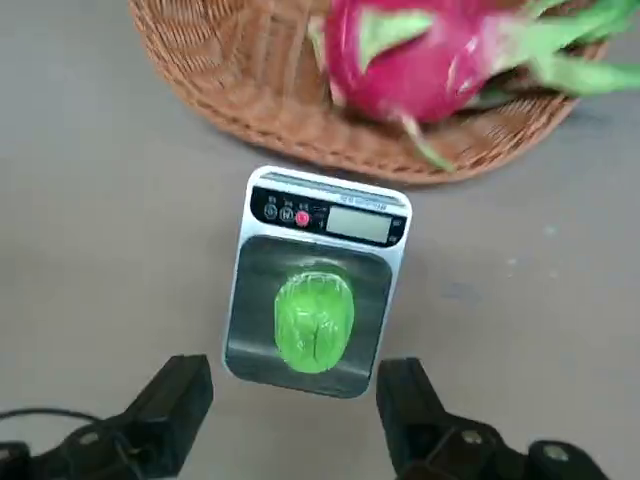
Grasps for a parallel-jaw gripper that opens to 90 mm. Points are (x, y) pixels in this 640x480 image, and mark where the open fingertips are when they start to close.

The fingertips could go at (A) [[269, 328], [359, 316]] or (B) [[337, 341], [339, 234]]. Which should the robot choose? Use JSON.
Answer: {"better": "A", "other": "finger_hits_object"}

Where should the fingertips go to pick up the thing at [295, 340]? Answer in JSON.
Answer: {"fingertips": [[263, 308], [363, 331]]}

